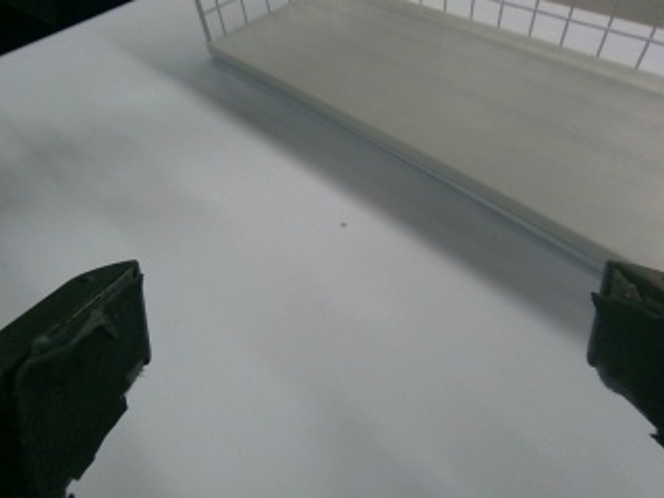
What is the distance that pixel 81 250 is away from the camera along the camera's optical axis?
0.858 feet

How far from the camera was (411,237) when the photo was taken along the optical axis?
242 millimetres

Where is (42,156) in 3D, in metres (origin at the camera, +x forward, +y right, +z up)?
(0.323, -0.210, 0.067)

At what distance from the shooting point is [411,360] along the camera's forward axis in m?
0.20

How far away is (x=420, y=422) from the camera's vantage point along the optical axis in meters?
0.18

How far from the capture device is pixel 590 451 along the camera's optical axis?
0.555 ft

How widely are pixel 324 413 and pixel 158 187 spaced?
184 mm

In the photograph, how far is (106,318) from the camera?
0.238 feet

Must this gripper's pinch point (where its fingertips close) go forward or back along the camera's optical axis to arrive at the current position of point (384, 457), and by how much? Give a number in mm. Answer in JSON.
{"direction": "forward", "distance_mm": 63}

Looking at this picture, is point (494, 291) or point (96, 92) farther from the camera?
point (96, 92)

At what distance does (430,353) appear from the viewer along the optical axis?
200mm

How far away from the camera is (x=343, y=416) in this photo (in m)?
0.19

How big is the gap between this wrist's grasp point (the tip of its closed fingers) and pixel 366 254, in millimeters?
127

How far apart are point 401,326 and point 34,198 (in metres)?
0.26

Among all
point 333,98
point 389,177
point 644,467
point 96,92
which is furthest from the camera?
point 96,92

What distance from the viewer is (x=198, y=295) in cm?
23.3

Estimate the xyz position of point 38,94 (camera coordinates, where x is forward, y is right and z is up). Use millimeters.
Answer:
(382, -252, 133)

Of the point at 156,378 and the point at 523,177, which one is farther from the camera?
the point at 523,177

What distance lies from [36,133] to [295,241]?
24.4cm

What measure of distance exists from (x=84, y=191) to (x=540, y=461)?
297mm

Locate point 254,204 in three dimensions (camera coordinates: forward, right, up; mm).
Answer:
(270, -47, 27)

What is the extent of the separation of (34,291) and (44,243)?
0.116ft

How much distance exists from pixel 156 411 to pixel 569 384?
0.17m

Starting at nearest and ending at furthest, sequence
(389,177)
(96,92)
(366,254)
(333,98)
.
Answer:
1. (366,254)
2. (389,177)
3. (333,98)
4. (96,92)

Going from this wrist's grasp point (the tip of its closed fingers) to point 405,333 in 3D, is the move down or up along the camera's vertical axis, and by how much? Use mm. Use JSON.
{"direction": "down", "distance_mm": 32}

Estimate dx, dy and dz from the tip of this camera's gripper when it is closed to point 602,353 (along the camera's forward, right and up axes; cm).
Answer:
(-2.7, 4.4, -1.4)

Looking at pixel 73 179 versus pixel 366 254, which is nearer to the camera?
pixel 366 254
